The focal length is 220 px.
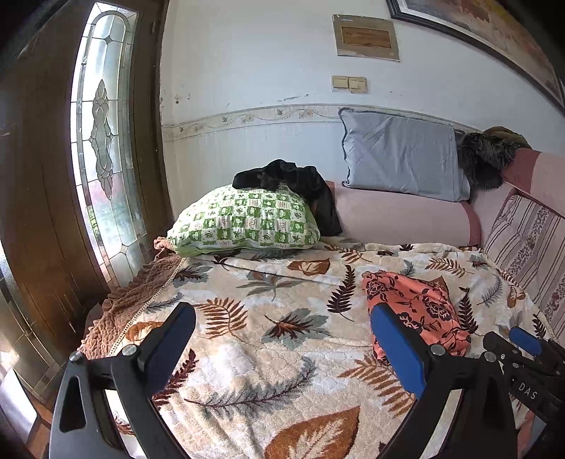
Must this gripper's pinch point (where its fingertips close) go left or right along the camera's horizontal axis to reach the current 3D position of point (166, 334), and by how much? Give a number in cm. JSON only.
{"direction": "left", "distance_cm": 5.1}

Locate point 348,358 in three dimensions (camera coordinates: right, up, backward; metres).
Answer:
(0.133, -0.232, -0.377)

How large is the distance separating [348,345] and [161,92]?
1.496 metres

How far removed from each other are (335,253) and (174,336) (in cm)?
70.7

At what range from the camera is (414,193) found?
81.6 centimetres

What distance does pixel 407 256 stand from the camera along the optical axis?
0.709 m

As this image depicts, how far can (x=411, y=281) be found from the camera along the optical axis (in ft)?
1.644

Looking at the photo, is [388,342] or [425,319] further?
[425,319]

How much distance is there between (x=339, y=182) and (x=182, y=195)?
96.5 centimetres

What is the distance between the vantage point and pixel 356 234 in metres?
0.799

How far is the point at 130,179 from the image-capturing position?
88.2 centimetres

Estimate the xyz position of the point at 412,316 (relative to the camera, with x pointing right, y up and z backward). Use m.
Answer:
(0.277, -0.155, -0.377)

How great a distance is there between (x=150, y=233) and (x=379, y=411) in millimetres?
1273

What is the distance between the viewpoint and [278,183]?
0.825 m

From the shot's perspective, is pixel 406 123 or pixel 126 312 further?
pixel 406 123

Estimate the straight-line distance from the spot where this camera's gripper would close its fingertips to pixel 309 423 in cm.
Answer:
28.7

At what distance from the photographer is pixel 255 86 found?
0.914m

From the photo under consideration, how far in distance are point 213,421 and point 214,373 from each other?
0.341ft

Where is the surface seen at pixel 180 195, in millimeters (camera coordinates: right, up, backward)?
(-662, 310, -1283)

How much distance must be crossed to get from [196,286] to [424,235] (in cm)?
86.2

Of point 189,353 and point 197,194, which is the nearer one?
point 189,353

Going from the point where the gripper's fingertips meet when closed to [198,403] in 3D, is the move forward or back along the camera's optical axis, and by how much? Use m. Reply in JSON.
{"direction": "forward", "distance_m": 0.149}

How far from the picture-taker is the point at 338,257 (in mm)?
739

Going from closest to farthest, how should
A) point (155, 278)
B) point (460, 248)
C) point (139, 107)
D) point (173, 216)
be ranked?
point (155, 278)
point (460, 248)
point (139, 107)
point (173, 216)

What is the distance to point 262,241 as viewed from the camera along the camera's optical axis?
71.7cm

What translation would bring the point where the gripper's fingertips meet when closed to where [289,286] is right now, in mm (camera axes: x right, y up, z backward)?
(23, -90, -476)

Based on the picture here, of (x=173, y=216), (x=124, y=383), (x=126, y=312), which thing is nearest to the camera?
(x=124, y=383)
